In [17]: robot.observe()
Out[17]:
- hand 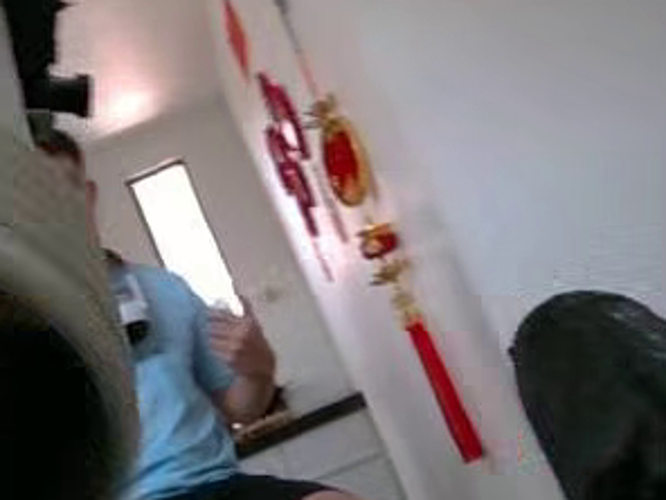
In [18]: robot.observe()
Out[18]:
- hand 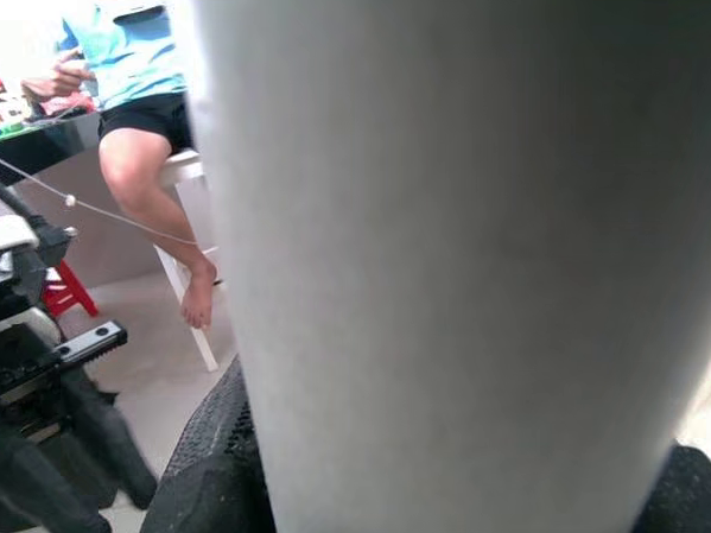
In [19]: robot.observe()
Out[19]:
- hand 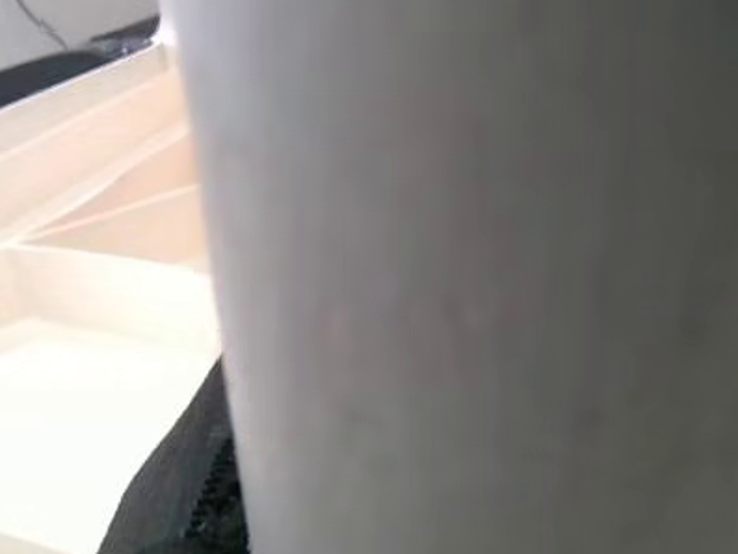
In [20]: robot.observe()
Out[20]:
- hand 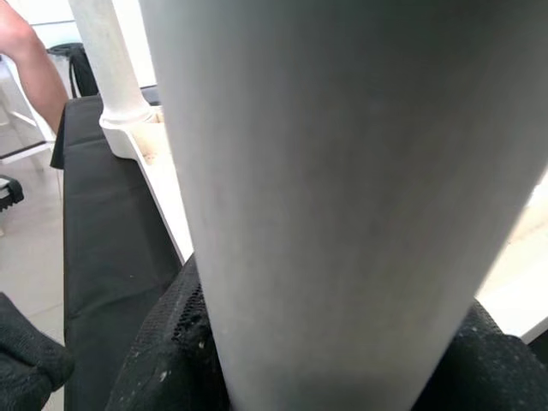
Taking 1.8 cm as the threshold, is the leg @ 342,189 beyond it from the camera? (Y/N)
Y
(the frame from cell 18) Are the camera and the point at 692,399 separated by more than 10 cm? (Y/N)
N
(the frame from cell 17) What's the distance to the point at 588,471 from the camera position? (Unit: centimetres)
Somewhere near 8.4 cm.
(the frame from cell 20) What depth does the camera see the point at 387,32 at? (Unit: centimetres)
I'd say 3.5 cm.
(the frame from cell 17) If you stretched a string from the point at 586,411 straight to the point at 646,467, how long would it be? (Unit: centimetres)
About 1.2 cm, straight-line.
